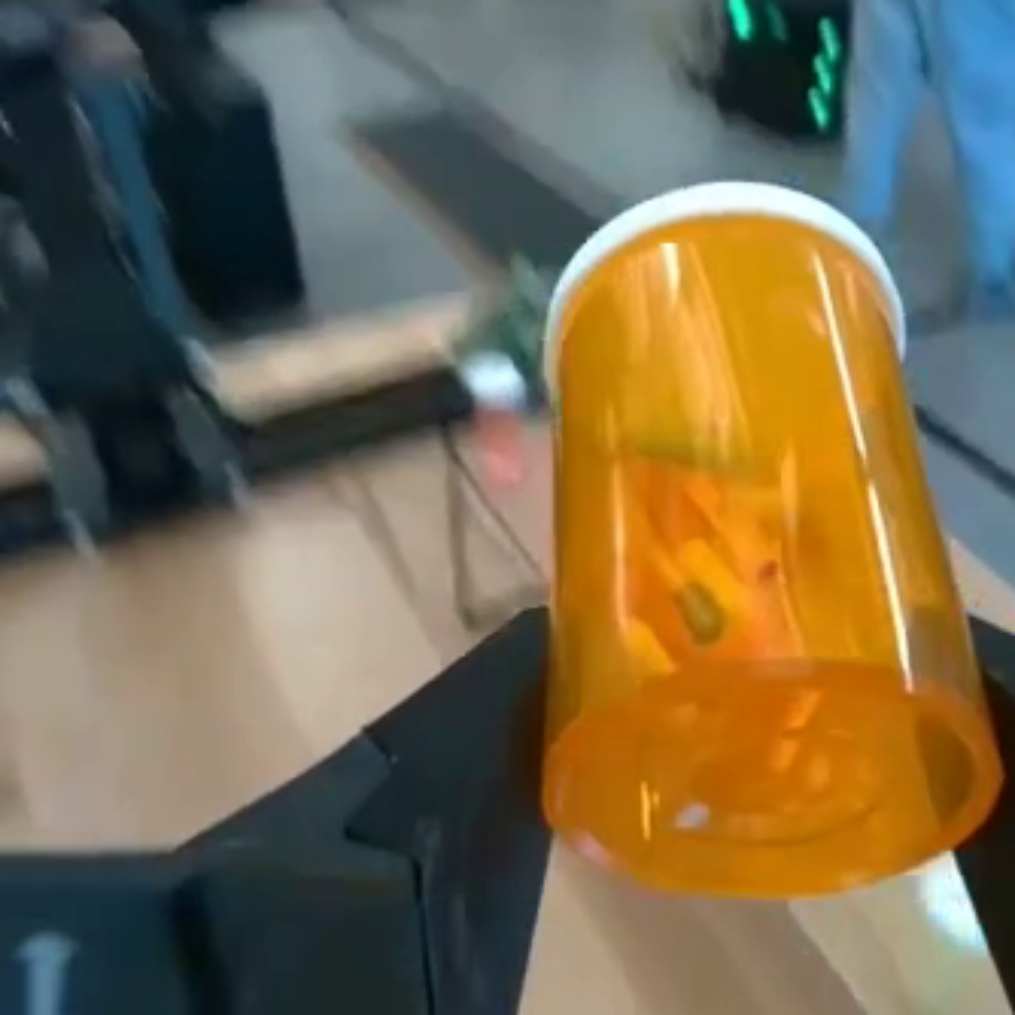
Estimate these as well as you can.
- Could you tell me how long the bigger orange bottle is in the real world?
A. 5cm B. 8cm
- B. 8cm
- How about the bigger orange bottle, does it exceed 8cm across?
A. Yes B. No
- B. No
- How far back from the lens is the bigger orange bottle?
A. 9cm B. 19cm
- A. 9cm
